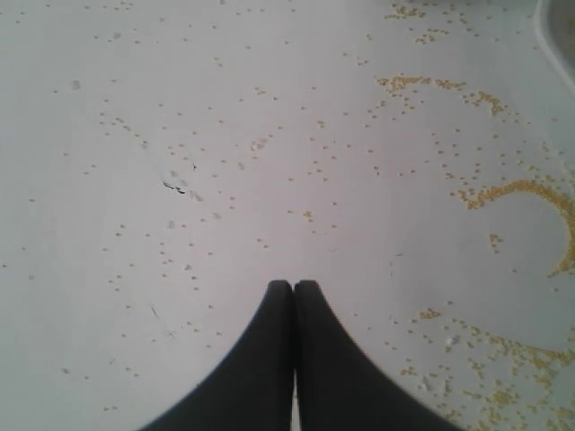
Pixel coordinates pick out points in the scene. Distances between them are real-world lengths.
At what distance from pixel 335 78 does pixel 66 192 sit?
6.63 inches

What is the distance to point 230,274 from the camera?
0.244 metres

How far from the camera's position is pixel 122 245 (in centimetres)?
25.2

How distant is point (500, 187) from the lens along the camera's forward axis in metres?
0.233

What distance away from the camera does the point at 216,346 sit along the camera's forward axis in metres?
0.241

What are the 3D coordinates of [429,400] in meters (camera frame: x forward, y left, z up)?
(0.227, -0.072, -0.104)

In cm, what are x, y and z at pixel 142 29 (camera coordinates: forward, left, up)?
(26.4, 8.5, 9.9)

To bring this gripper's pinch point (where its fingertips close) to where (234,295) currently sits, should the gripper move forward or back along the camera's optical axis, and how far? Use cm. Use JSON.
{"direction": "forward", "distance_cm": 12.3}

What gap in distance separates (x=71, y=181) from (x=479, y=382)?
0.247m

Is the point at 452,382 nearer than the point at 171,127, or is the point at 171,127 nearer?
the point at 452,382

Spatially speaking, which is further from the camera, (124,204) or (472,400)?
(124,204)

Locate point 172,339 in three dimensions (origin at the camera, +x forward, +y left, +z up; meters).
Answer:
(0.244, 0.062, -0.079)

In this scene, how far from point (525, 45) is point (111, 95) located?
23.3cm

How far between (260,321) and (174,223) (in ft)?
0.550

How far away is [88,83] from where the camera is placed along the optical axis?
0.866 feet

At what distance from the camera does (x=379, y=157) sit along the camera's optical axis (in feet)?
0.792

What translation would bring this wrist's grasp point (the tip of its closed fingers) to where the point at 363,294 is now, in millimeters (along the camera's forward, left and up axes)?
(116, -39, -20)

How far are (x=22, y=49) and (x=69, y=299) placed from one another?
0.502ft

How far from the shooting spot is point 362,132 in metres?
0.244

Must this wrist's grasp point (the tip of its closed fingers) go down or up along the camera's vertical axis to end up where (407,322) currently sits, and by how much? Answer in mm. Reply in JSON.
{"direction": "down", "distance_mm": 34}

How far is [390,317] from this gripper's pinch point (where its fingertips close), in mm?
129

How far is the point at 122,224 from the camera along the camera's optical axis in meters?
0.253

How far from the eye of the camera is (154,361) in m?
0.244

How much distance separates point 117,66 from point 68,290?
132 mm
